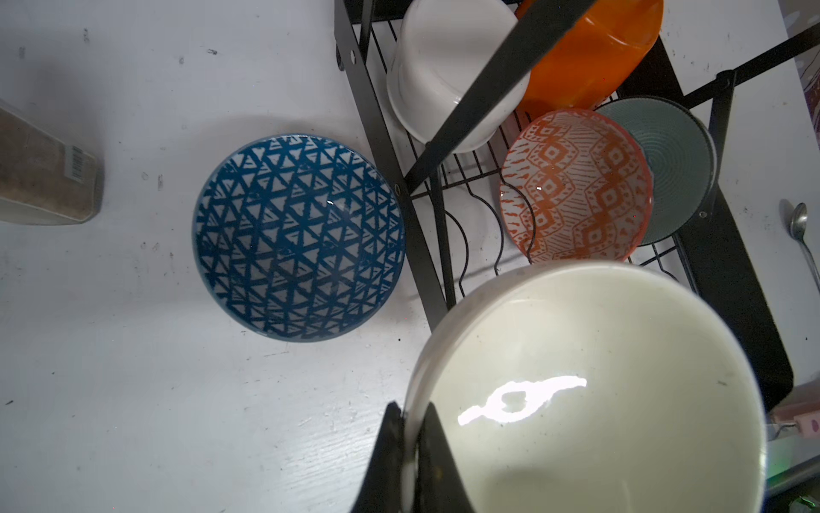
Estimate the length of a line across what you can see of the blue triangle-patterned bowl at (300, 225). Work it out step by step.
Physical size ≈ 11.7 cm
Opposite edges: (193, 238), (404, 238)
Apparent size = 404 - 193 = 211 px
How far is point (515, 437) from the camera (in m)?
0.123
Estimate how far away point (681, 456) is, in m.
0.106
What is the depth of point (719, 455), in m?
0.097
